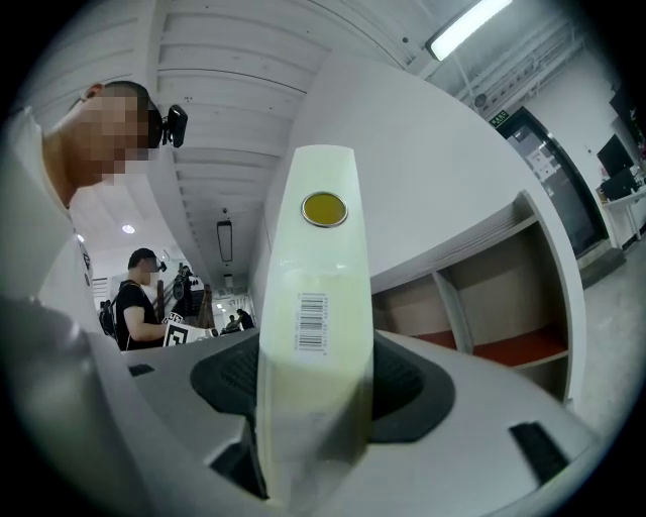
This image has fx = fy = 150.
What is the distance between the camera and the yellow round sticker?
1. 20 centimeters
2. 10 centimeters
3. 5 centimeters
Answer: 2
Please work out how wide the yellow round sticker is.
1. 3 centimeters
2. 2 centimeters
Answer: 1
Find the depth of the barcode label.
1. 8 centimeters
2. 17 centimeters
Answer: 1
